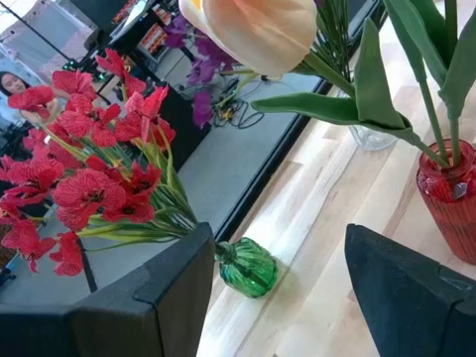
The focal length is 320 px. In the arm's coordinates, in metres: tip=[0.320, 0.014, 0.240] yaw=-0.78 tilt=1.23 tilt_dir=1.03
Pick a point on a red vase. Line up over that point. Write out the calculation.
Red vase: pixel (464, 202)
Where the gripper would land: below the picture
Error right in the picture ≈ 0.073 m
Error up in the picture ≈ 0.090 m
Picture right, in the arm's axes = (cos(yaw), sin(yaw)) = (cos(-0.78), sin(-0.78)) = (0.711, -0.703)
Picture up, in the arm's axes = (-sin(yaw), cos(yaw)) = (0.703, 0.711)
Move = error right × picture right + error up × picture up = 0.073 × (0.711, -0.703) + 0.090 × (0.703, 0.711) = (0.115, 0.013) m
Target = tip + move = (0.320, 0.014) + (0.115, 0.013) = (0.435, 0.027) m
Distance to move = √(0.115² + 0.013²) = 0.116 m
Lined up already (within 0.02 m)? 0.116 ≥ 0.02, so no
